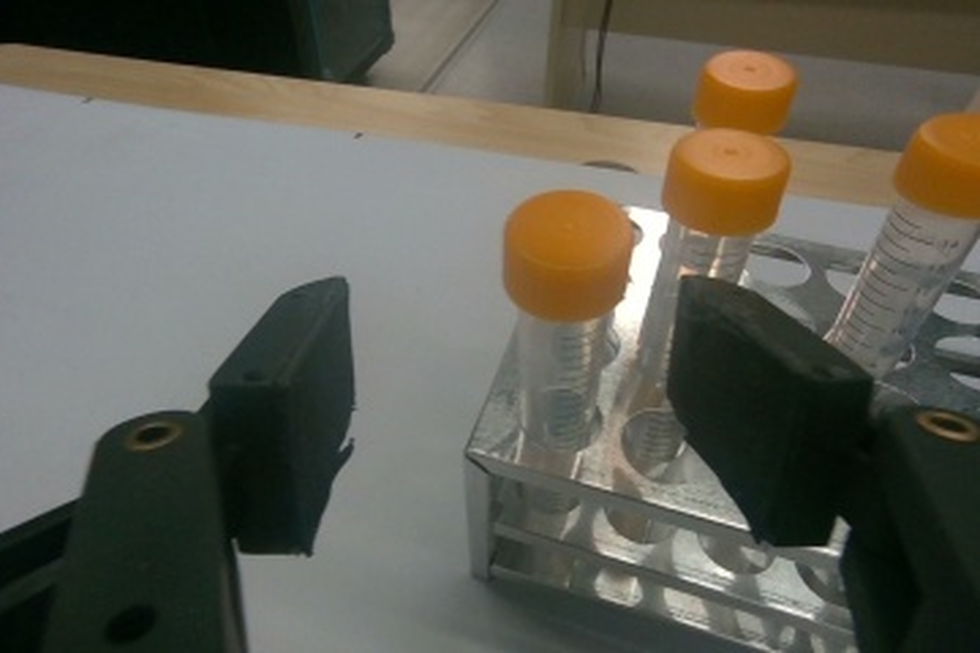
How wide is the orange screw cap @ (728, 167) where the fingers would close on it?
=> Approximately 0.020m.
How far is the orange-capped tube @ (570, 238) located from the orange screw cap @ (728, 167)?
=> Approximately 0.035m.
